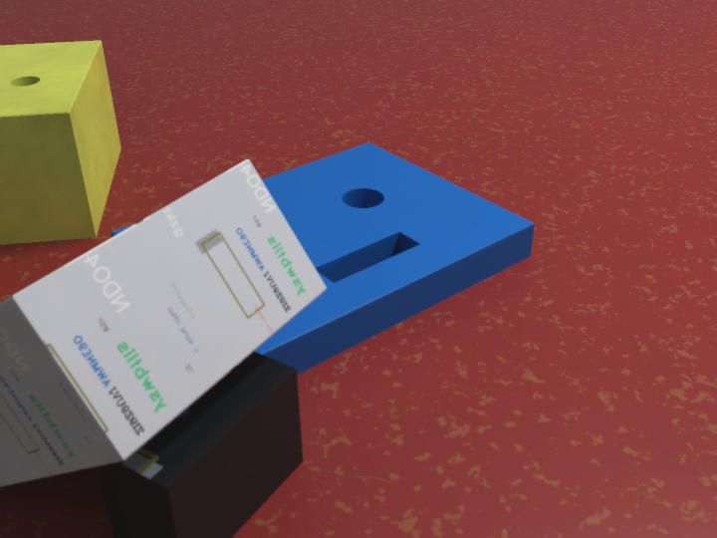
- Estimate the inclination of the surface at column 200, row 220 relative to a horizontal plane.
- 54°
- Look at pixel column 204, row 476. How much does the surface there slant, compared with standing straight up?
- 0°
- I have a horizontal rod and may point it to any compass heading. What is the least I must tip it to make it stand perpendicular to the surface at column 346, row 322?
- 0°
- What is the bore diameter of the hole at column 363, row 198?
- 2.1 centimetres
